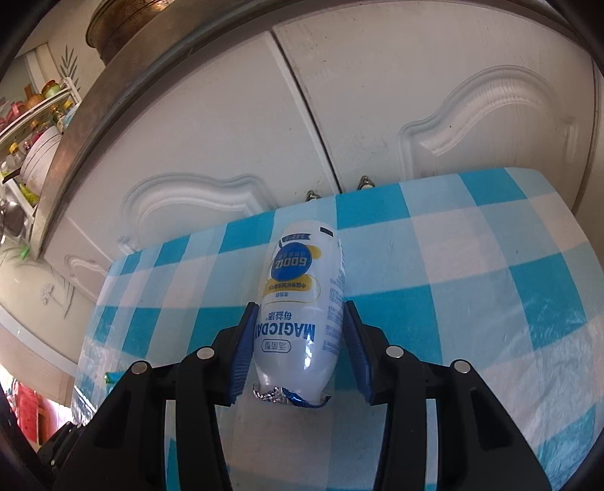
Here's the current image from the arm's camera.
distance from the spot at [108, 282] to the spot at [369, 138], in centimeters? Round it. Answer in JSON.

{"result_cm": 42}

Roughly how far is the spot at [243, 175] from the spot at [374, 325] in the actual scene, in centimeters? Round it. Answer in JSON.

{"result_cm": 17}

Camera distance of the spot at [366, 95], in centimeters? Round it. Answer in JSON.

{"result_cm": 15}

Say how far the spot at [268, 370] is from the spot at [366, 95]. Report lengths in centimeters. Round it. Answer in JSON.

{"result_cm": 19}

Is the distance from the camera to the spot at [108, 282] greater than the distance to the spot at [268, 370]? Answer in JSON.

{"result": true}

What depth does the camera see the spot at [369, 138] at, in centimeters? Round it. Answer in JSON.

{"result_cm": 17}

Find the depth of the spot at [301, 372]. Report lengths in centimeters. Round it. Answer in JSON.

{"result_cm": 8}

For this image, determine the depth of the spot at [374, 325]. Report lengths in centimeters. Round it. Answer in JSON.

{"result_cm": 12}

